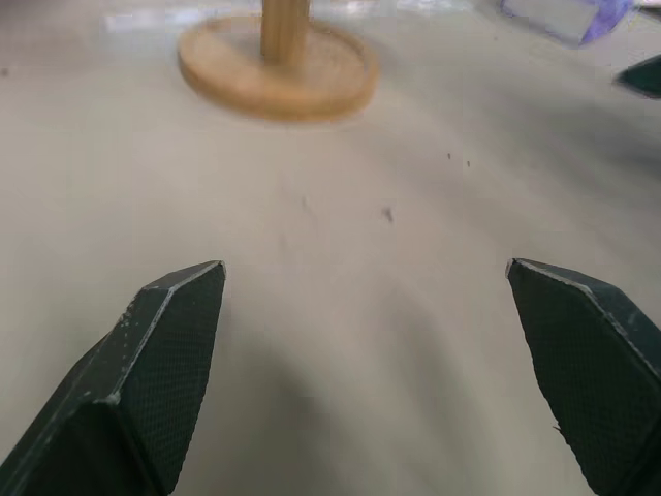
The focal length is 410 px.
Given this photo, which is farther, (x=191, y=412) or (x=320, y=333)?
(x=320, y=333)

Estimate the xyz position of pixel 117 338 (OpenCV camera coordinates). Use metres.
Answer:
(-0.034, 0.014, 0.065)

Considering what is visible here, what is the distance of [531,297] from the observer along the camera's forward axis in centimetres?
9.3

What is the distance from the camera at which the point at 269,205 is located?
0.173m

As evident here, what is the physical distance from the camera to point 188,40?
0.242 metres

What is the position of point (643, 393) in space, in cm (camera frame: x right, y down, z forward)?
(5.1, 2.3, 6.5)

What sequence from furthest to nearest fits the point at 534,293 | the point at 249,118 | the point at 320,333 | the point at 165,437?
the point at 249,118 > the point at 320,333 > the point at 534,293 > the point at 165,437

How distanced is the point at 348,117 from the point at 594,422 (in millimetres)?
196

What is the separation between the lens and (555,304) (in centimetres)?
8.2

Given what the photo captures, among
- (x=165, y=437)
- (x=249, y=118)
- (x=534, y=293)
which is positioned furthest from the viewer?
(x=249, y=118)

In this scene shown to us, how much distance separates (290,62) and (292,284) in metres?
0.157

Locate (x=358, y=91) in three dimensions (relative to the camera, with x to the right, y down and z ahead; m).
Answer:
(0.016, -0.092, 0.235)

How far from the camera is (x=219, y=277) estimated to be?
0.096m

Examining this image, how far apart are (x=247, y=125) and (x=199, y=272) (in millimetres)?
143

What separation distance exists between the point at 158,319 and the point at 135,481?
0.025 m

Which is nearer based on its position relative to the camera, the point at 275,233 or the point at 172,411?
the point at 172,411

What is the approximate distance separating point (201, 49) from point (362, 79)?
9.6 cm

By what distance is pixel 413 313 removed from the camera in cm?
14.3

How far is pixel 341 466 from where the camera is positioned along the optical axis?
104 millimetres

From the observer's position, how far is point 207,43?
243 mm

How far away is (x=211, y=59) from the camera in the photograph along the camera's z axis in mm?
230

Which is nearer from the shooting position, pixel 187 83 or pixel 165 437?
pixel 165 437

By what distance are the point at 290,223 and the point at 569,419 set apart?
11.8 cm
